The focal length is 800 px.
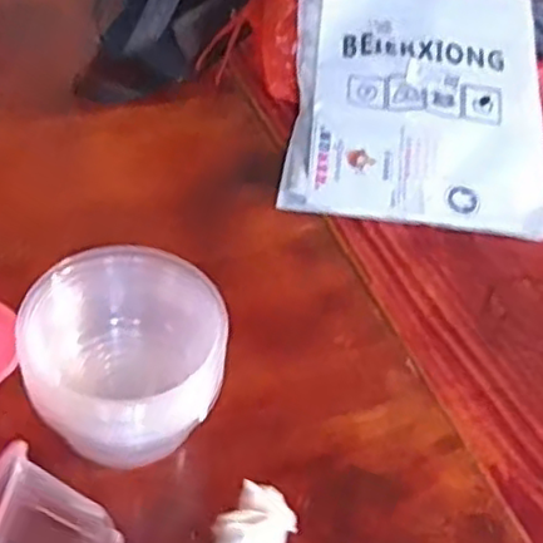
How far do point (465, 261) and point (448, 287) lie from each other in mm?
35

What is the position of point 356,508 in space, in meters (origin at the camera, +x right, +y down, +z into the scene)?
(0.052, 0.147, 0.492)

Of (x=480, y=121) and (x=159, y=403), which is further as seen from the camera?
(x=480, y=121)

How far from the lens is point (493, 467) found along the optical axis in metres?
0.526

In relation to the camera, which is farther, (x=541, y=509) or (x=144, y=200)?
(x=144, y=200)

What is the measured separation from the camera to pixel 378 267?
62.9cm

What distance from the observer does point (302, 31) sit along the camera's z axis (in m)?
0.753

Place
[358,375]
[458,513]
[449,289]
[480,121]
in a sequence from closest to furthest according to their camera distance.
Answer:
[458,513] < [358,375] < [449,289] < [480,121]

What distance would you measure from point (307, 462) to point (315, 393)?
2.11 inches

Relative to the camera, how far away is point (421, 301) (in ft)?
2.008

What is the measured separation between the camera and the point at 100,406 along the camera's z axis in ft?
1.441

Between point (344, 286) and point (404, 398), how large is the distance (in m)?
0.104

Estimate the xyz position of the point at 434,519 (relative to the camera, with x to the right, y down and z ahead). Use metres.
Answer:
(0.100, 0.154, 0.495)

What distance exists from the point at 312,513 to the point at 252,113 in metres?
0.394

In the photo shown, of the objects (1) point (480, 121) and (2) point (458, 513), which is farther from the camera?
(1) point (480, 121)

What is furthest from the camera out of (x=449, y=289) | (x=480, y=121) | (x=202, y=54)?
(x=202, y=54)

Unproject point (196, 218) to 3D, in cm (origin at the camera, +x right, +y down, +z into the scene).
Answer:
(-6.1, -4.2, 64.4)

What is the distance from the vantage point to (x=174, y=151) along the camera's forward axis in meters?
0.705

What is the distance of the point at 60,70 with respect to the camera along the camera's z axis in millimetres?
754

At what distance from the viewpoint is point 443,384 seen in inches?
22.21

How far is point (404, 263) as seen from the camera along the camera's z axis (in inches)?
25.04

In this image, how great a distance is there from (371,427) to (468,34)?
1.322 feet

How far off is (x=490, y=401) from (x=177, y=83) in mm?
410
